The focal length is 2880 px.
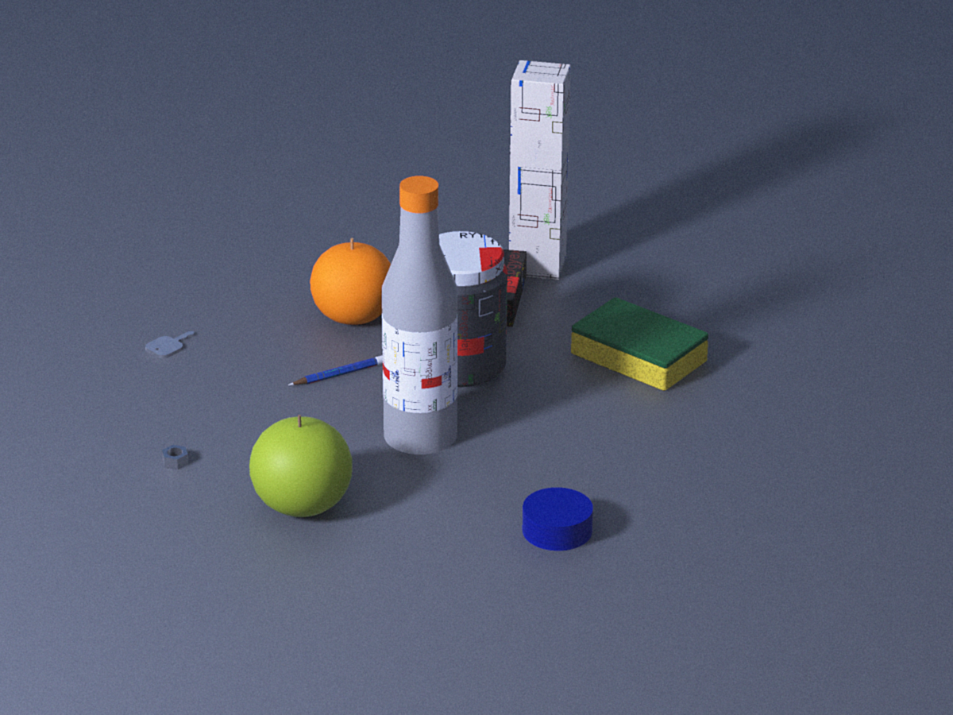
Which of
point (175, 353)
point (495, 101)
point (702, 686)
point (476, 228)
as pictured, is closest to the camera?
point (702, 686)

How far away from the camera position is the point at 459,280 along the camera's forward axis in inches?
93.26

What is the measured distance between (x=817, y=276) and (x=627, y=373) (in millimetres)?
249

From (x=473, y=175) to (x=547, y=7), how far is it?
1.296ft

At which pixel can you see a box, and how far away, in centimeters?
[539,165], 252.5 centimeters

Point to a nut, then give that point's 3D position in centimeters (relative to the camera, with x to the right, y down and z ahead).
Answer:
(175,457), at (-24.2, 8.0, 231.3)

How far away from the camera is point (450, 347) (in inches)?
90.55

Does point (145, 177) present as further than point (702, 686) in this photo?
Yes

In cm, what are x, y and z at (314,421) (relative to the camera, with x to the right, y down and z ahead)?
(-12.6, 5.0, 224.5)

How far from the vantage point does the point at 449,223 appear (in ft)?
8.76

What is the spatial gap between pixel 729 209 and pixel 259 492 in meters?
0.66

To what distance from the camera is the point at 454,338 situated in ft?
7.55

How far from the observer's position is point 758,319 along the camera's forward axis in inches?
99.38

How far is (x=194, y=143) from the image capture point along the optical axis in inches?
110.50

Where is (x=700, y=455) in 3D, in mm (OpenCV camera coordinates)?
(182, 80, 2338)

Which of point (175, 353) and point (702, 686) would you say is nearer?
point (702, 686)

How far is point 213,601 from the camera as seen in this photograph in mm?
2164

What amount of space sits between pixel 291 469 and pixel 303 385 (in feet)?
0.72

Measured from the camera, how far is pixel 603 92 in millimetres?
2908
